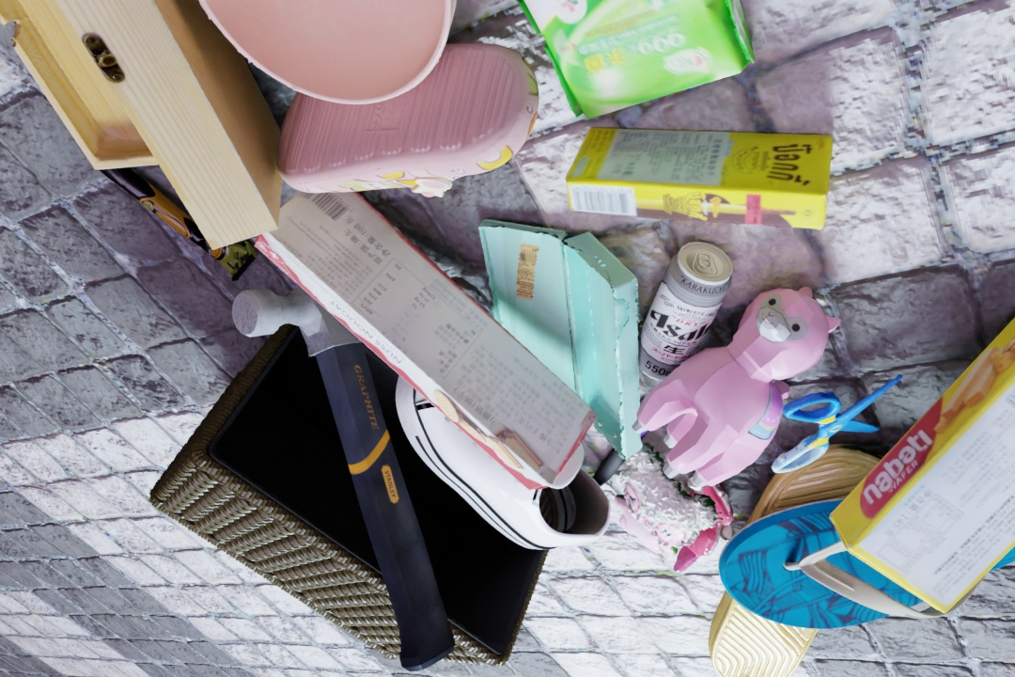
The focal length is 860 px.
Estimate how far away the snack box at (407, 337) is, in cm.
63.4
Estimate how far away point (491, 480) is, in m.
0.681
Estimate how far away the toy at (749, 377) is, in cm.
60.8
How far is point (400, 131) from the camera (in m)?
0.499
